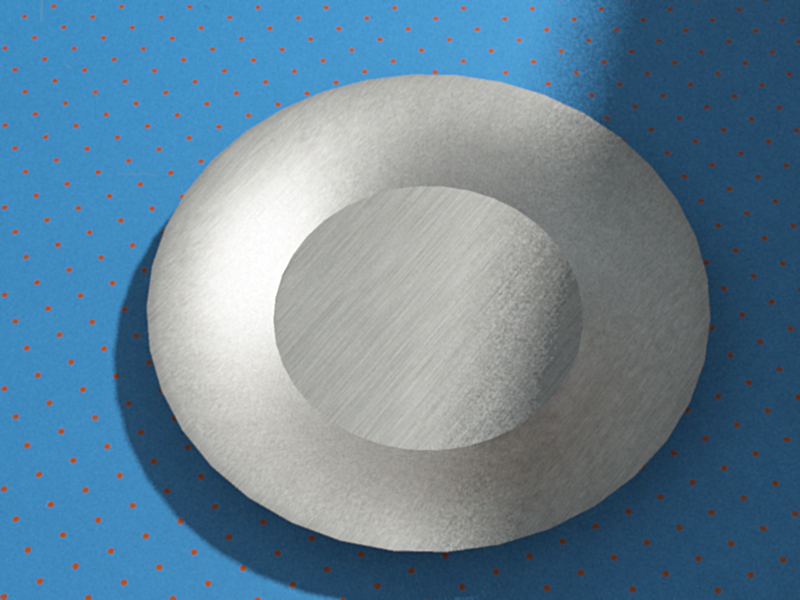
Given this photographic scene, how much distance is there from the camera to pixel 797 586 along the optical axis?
17.95 inches

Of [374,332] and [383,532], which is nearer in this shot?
[383,532]

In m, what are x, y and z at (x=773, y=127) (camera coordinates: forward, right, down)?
(0.537, 0.117, -0.054)

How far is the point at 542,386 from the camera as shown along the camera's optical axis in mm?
485

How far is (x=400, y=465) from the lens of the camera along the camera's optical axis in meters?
0.468

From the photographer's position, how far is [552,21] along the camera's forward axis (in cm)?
56.2

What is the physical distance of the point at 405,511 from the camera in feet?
1.495

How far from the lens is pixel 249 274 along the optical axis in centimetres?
50.2

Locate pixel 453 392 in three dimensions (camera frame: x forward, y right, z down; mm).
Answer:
(484, 15, 26)

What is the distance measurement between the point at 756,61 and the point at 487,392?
15.2 cm

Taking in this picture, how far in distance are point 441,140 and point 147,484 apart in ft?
0.454

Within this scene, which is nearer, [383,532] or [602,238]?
[383,532]

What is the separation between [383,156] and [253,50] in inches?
2.61

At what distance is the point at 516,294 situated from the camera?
501mm

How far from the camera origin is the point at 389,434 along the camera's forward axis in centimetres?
47.7

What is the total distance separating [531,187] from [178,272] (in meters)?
0.109

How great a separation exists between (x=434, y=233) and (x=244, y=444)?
9.2 centimetres

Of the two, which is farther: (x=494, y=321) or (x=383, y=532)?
(x=494, y=321)

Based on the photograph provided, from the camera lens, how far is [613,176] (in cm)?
51.2

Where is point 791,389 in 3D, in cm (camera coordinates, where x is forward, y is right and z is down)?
(48.8, 11.1, 2.5)

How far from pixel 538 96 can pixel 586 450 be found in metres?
0.121
